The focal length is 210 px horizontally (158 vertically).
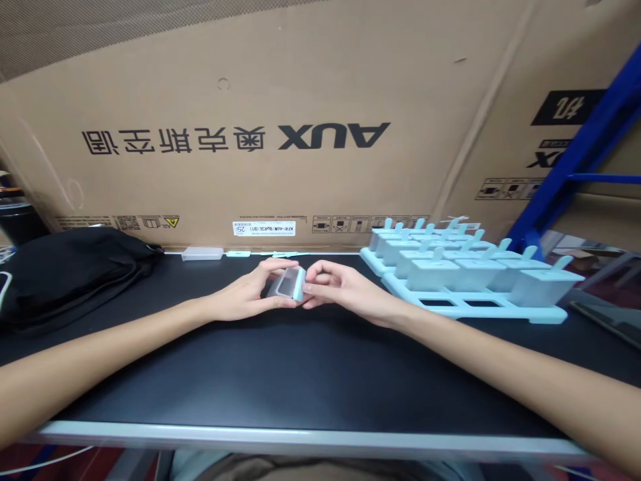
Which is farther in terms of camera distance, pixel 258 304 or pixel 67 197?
pixel 67 197

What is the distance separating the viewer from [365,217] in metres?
0.509

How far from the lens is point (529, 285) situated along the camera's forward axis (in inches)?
14.22

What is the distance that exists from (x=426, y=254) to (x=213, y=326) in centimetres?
35.0

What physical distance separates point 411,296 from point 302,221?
0.888 ft

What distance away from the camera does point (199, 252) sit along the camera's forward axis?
0.449 m

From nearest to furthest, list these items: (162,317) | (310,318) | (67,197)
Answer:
(162,317) < (310,318) < (67,197)

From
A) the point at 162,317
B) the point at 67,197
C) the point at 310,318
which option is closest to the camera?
the point at 162,317

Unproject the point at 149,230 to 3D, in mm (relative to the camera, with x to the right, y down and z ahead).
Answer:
(-408, -31, 430)

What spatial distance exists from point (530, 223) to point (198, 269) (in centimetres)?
73.1

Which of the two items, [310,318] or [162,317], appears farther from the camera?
[310,318]

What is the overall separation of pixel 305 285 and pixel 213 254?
0.287m

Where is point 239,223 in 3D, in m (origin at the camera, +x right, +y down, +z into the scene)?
(-0.186, -0.051, 0.459)

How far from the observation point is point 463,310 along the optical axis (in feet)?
1.146

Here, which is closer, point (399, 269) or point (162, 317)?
point (162, 317)

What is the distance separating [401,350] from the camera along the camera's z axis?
0.308m

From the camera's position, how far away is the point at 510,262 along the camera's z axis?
38.6 centimetres

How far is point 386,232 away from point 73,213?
70.9 cm

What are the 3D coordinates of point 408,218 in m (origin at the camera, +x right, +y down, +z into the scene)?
(0.184, -0.063, 0.525)

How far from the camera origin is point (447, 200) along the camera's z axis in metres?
0.519

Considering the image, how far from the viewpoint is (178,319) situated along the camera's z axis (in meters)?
0.220

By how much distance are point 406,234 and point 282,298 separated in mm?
280

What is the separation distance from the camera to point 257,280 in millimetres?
266
